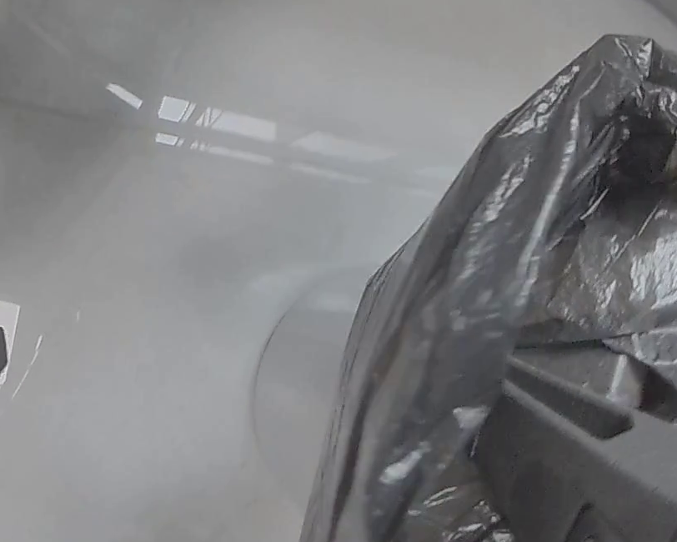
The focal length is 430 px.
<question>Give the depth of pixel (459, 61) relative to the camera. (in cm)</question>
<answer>Pixel (459, 61) sits about 41.0cm away.</answer>
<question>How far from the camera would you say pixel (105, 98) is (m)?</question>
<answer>Close to 0.251m.</answer>
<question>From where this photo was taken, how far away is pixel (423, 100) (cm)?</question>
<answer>It's about 38.2cm away.</answer>
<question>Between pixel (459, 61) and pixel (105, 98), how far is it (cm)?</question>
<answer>Best guess: 34.2cm.</answer>
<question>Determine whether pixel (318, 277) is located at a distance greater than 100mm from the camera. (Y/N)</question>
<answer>Y.</answer>
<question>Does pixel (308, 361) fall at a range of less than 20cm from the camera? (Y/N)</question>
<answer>N.</answer>
